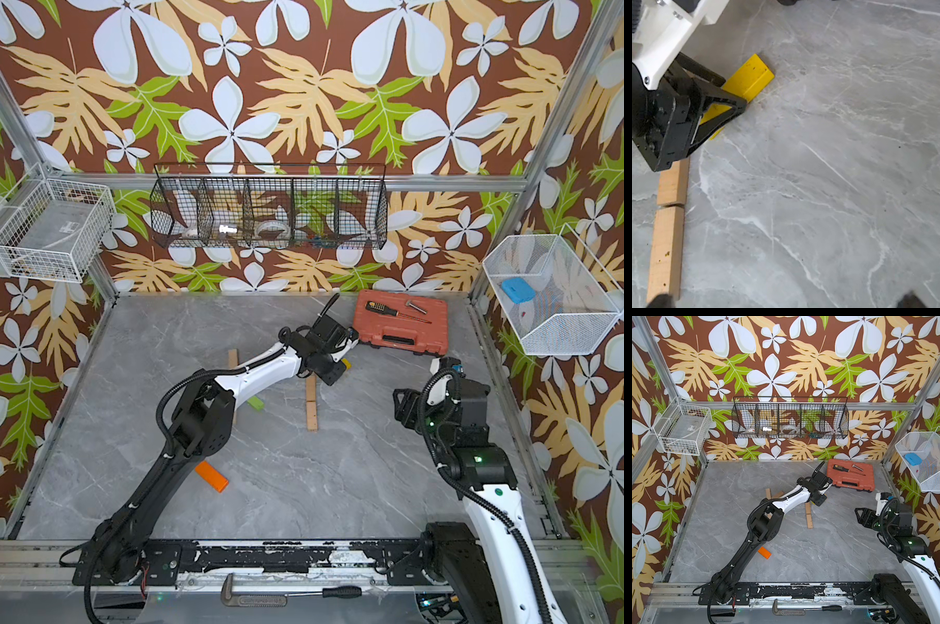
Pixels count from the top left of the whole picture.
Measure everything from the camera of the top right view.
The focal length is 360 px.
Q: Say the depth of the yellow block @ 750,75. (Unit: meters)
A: About 0.354 meters.
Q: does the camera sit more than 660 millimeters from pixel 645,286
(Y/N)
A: N
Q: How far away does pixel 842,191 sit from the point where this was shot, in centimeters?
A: It's 29.8 centimeters away.
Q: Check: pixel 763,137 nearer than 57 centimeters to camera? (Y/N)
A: Y
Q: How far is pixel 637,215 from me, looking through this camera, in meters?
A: The camera is 0.380 meters from pixel 637,215.
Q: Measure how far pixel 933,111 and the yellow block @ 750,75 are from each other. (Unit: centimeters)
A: 17.4 centimeters
